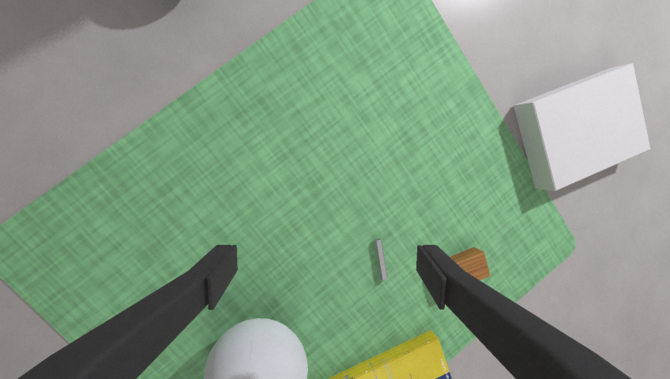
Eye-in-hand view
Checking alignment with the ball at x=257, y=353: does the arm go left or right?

left

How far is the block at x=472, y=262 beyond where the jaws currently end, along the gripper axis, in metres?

0.126 m

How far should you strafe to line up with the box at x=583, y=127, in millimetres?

right: 201 mm

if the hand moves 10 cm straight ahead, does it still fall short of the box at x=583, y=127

yep

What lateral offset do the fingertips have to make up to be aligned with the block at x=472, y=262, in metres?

right: 0.114 m

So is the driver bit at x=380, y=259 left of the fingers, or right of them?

right

